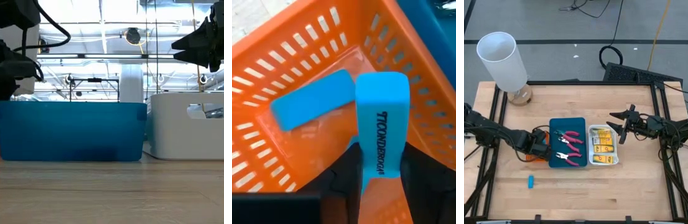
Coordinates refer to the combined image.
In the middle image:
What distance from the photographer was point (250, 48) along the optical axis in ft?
0.300

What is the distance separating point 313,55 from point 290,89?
0.106 feet

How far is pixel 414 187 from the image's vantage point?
0.078 metres

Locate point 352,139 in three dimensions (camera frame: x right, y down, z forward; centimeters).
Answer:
(0.7, 2.0, 14.2)

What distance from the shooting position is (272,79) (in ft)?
0.403

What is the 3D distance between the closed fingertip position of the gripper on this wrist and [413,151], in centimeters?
2.3

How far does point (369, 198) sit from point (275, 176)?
0.068m

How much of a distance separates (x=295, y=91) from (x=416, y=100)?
0.261 ft

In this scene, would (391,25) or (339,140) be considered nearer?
(391,25)

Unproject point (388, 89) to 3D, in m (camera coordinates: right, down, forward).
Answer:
(0.016, -0.008, 0.070)

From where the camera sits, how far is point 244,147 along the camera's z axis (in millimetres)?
118

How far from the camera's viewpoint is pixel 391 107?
0.071 m

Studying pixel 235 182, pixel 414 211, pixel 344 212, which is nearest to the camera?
pixel 344 212

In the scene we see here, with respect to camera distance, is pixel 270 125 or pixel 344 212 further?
pixel 270 125

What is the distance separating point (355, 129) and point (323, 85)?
0.038 m

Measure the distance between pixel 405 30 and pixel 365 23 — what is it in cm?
3.5

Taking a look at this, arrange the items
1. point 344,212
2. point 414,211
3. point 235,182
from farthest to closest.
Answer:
point 235,182 → point 414,211 → point 344,212

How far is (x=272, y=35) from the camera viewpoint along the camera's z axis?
92mm

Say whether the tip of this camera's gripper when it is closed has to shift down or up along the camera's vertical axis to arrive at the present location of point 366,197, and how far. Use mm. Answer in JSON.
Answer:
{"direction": "down", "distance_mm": 42}

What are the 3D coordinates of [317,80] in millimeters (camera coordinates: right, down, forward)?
(-18, -22, 141)

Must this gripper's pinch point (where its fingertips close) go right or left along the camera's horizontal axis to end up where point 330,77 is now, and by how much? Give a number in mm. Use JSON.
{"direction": "left", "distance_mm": 28}

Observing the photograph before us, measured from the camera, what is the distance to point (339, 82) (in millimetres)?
138

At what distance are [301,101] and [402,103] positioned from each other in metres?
0.086

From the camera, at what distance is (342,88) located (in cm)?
13.8

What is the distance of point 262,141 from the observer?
0.135m

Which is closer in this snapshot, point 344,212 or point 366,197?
point 344,212

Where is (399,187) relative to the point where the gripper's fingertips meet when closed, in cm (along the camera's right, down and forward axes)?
(2.2, 3.5, 3.5)
